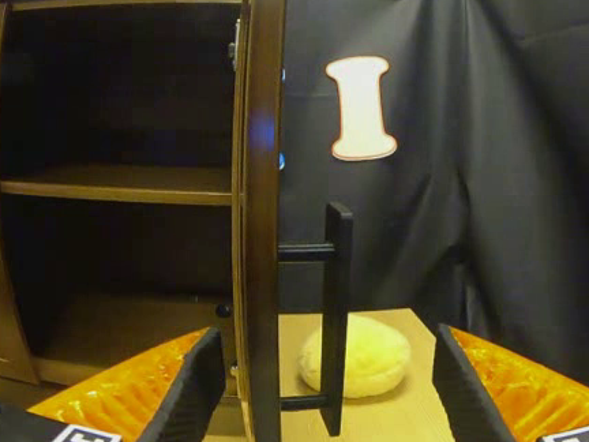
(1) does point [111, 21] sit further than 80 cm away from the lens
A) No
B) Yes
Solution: A)
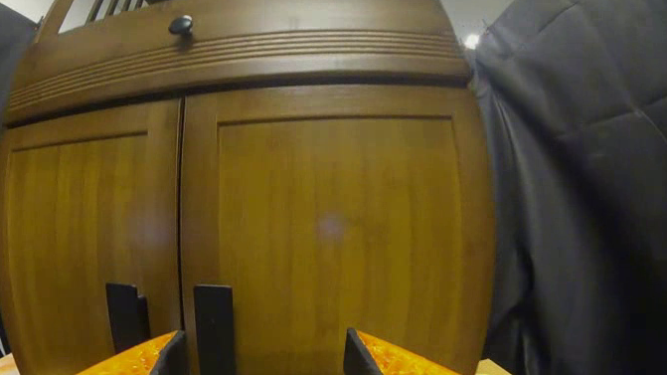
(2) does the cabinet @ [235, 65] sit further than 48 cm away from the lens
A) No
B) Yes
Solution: A)
